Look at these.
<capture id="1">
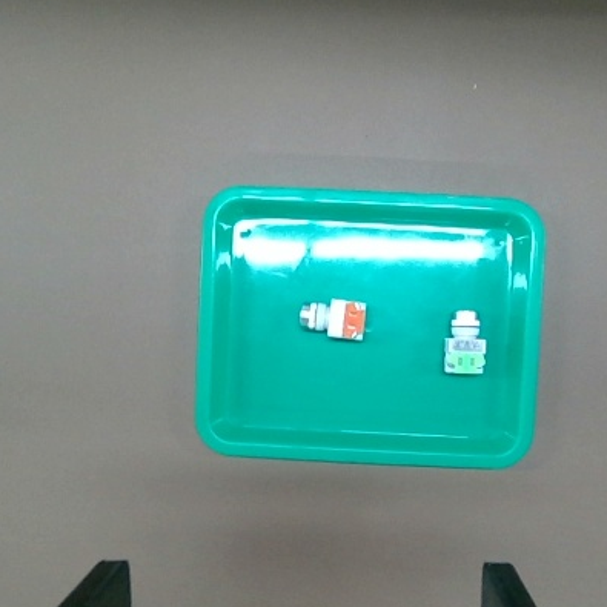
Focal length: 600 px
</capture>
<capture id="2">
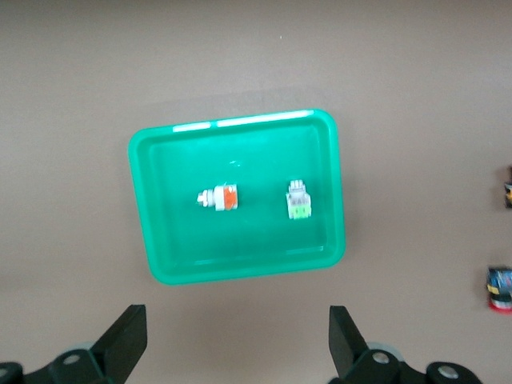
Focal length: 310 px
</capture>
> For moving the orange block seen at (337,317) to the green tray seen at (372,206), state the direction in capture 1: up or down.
up
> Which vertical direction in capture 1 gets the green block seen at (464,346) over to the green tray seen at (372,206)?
up
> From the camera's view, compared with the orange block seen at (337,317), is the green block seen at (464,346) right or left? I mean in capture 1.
right
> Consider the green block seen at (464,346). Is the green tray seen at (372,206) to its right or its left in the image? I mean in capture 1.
left
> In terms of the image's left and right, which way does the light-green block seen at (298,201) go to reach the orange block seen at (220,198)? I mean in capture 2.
left
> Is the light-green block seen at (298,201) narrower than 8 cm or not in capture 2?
yes
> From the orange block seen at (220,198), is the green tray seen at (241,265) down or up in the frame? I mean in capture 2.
down
